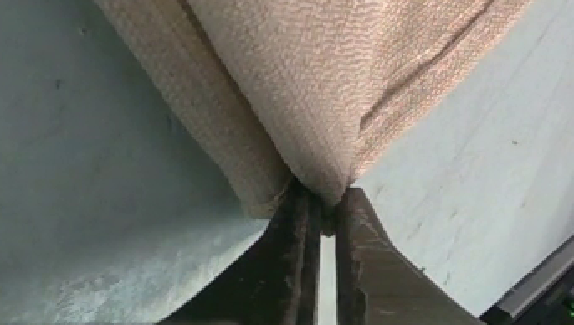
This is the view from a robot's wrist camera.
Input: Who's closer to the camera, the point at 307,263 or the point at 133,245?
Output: point at 307,263
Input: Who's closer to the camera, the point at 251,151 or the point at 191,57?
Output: point at 191,57
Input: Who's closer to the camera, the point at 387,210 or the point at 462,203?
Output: point at 387,210
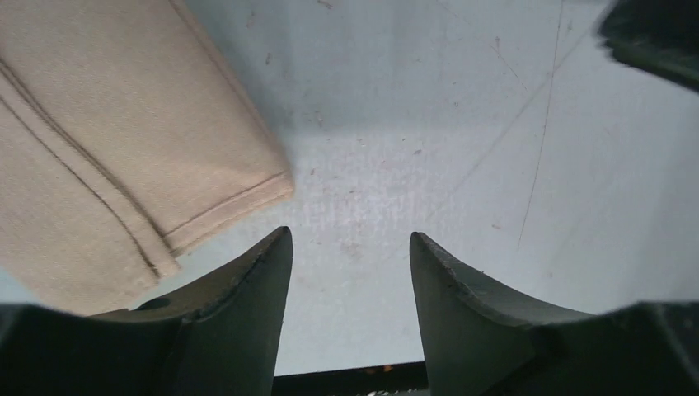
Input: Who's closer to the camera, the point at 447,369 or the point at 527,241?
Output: point at 447,369
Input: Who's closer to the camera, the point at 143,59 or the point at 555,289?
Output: point at 143,59
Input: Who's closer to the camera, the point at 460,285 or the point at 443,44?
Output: point at 460,285
